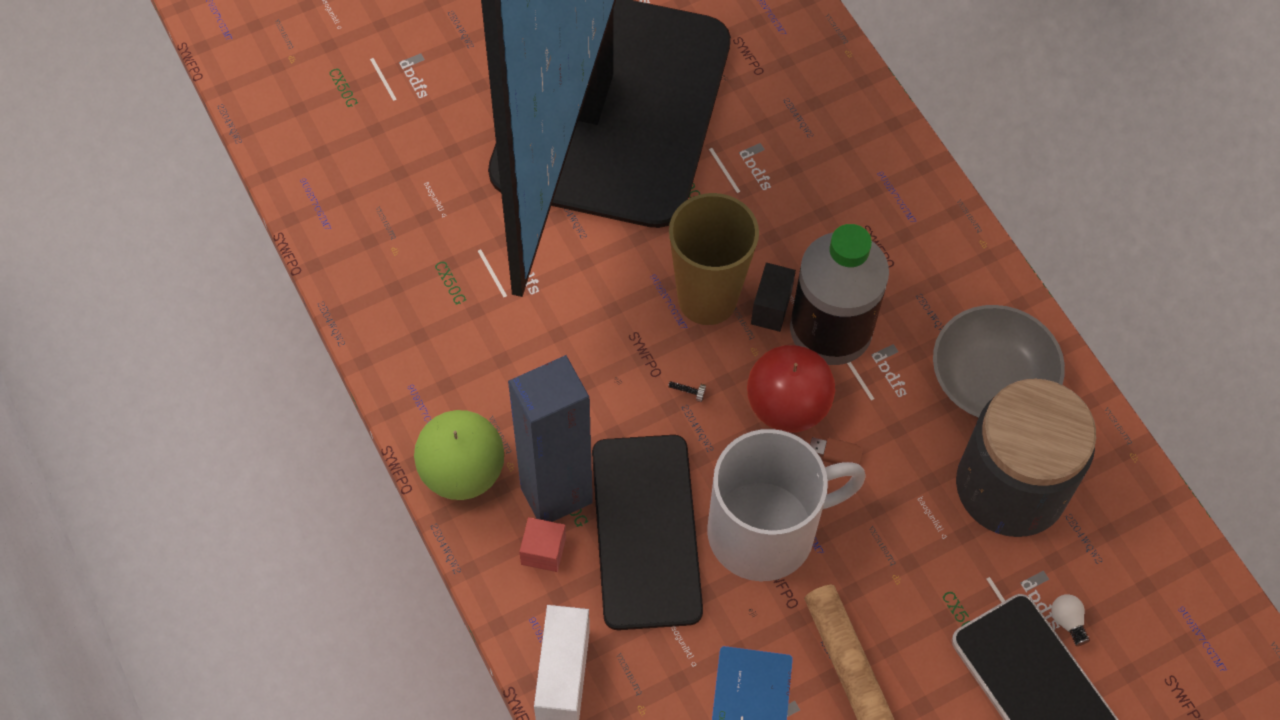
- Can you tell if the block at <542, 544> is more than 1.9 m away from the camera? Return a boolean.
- False
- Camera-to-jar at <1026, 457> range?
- 1.28 m.
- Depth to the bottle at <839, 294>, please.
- 1.35 m.
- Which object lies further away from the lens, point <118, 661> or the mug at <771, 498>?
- Point <118, 661>.
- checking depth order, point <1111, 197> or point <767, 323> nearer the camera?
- Point <767, 323>.
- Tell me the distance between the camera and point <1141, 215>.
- 2.24 m.
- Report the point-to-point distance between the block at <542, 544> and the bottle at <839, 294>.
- 0.29 m.
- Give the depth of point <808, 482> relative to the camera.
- 1.34 m.
